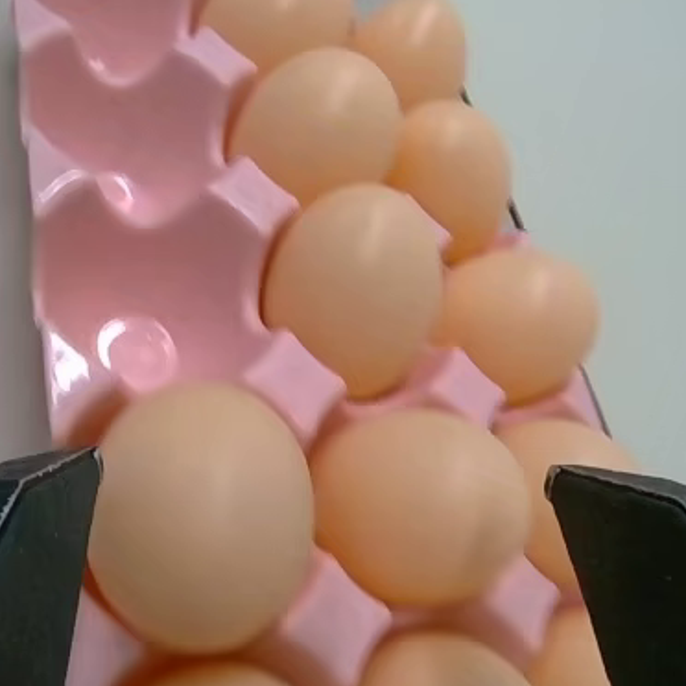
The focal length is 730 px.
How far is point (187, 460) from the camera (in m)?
0.114
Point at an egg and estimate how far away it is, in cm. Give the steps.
Position in the image: (200, 513)
Opposite edges: (190, 653), (220, 383)
Apparent size = √((220 − 190)² + (653 − 383)²) = 272 px
True size ≈ 4.5 cm
Distance = focal length × true size ÷ apparent size = 730 × 4.5 ÷ 272 = 12.1 cm
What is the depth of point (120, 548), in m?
0.111
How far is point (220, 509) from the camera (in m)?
0.111
